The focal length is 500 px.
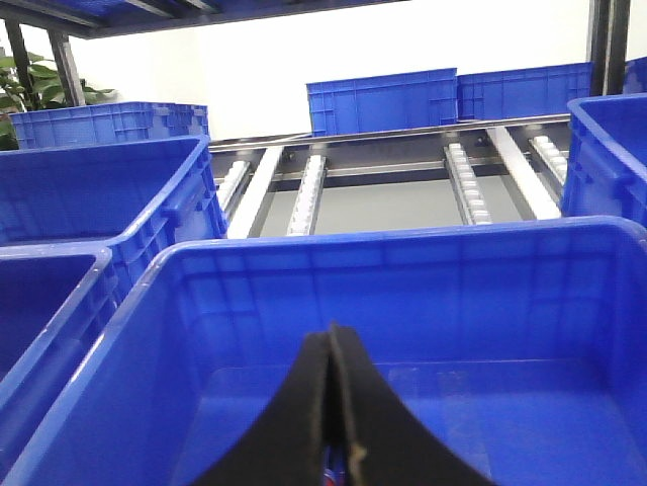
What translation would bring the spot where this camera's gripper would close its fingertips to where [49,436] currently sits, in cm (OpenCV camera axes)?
(-16.8, 9.3, 18.9)

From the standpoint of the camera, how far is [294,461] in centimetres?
6.6

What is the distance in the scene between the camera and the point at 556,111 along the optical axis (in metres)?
1.730

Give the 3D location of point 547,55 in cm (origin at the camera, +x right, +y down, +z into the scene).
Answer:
(91.3, -70.7, 201.9)

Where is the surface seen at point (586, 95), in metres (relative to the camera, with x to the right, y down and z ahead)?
(0.906, -0.460, 1.707)

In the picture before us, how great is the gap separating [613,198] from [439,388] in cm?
29.4

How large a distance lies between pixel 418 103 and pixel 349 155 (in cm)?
44.4

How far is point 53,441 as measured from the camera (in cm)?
30.4

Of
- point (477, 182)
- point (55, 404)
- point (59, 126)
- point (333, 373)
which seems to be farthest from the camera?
point (59, 126)

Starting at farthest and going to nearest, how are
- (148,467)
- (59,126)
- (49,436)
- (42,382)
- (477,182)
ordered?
(59,126)
(477,182)
(148,467)
(42,382)
(49,436)

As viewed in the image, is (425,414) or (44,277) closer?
(425,414)

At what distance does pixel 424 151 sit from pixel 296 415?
1.074 metres

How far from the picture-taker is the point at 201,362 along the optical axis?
530 mm

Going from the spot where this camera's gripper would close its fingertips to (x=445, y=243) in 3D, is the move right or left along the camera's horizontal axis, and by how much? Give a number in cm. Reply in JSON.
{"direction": "right", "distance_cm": 11.1}

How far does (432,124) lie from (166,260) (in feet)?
3.790

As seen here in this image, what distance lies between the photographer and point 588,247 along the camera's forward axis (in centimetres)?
44.4

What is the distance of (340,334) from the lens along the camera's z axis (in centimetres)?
11.0

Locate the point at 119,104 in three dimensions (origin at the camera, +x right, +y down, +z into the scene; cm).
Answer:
(-59.6, -37.6, 149.2)

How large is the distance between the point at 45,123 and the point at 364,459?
1.712 metres

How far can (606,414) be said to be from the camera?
1.492ft

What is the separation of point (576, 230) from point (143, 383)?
15.38 inches

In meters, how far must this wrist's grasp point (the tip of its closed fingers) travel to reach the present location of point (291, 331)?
0.414

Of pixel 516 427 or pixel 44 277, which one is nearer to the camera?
pixel 516 427

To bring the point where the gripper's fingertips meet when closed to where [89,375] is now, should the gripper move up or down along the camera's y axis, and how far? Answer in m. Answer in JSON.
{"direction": "down", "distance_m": 0.068}

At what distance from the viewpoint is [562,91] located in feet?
5.642

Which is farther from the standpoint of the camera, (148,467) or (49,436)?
(148,467)

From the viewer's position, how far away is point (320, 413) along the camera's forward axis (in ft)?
0.263
